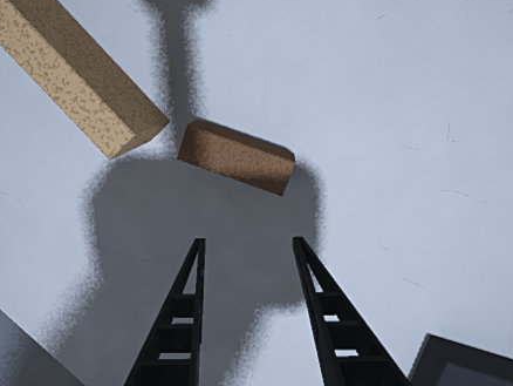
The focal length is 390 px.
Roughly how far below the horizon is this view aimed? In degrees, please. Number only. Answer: 73
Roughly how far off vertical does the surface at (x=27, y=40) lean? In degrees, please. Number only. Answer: 90
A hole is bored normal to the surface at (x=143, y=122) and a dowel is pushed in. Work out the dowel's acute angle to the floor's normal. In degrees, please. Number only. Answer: 90
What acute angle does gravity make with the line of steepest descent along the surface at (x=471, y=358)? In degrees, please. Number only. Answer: 0
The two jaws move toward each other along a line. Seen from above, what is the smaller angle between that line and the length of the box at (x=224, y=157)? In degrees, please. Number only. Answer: 19
